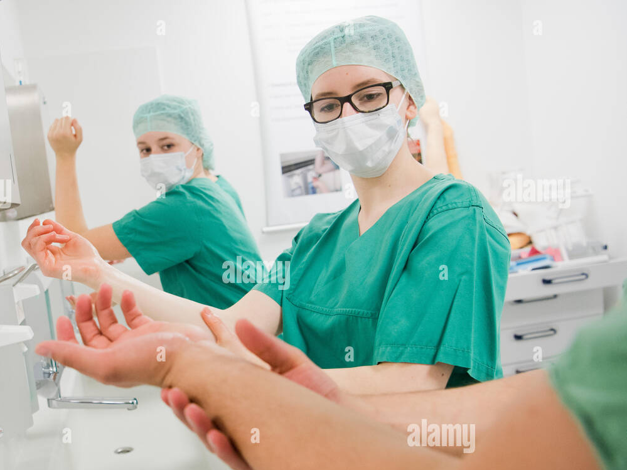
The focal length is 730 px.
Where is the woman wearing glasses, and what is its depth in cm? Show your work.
Location: (366, 251)
Edge pixels: (297, 59), (432, 388)
Size in pixels = √((432 - 297)² + (388 - 59)²) = 356 px
Physical size ≈ 52.3 cm
Depth = focal length · physical size / size in pixels = 730 · 52.3 / 356 = 107.2 cm
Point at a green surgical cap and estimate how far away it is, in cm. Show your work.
Location: (361, 51)
Edge pixels: (301, 51), (413, 56)
Size in pixels = √((413 - 301)² + (56 - 51)²) = 112 px
Physical size ≈ 16.8 cm
Depth = focal length · physical size / size in pixels = 730 · 16.8 / 112 = 109.5 cm
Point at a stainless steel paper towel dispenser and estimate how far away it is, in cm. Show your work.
Location: (28, 151)
Edge pixels: (24, 84), (33, 214)
Size in pixels = √((33 - 24)² + (214 - 84)²) = 130 px
Physical size ≈ 26.8 cm
Depth = focal length · physical size / size in pixels = 730 · 26.8 / 130 = 150.5 cm
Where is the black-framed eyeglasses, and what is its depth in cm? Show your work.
Location: (354, 99)
Edge pixels: (310, 113), (400, 85)
Size in pixels = √((400 - 310)² + (113 - 85)²) = 94 px
Physical size ≈ 14.5 cm
Depth = focal length · physical size / size in pixels = 730 · 14.5 / 94 = 112.6 cm
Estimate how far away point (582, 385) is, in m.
0.502
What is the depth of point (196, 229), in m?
1.510
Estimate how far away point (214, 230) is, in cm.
152.9
